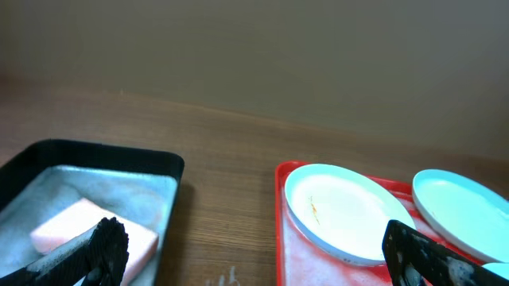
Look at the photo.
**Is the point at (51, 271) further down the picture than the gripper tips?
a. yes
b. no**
a.

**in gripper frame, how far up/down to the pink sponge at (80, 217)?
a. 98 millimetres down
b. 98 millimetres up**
a.

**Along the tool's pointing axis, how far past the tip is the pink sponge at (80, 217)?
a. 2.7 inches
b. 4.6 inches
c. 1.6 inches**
b.

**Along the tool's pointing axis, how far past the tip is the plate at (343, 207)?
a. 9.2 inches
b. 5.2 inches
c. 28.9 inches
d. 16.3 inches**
a.

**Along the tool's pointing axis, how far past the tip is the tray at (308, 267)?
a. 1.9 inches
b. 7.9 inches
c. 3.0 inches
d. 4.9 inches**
d.

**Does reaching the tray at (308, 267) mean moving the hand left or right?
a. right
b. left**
a.

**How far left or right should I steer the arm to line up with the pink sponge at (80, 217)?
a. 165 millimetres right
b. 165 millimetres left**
b.

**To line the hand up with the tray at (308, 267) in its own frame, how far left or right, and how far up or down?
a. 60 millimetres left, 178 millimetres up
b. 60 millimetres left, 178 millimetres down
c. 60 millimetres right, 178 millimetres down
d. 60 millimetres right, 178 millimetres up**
c.

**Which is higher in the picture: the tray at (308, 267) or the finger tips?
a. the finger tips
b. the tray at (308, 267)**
a.

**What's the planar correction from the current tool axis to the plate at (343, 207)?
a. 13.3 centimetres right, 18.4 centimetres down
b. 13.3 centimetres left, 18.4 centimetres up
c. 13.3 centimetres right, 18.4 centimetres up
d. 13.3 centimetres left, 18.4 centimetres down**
a.

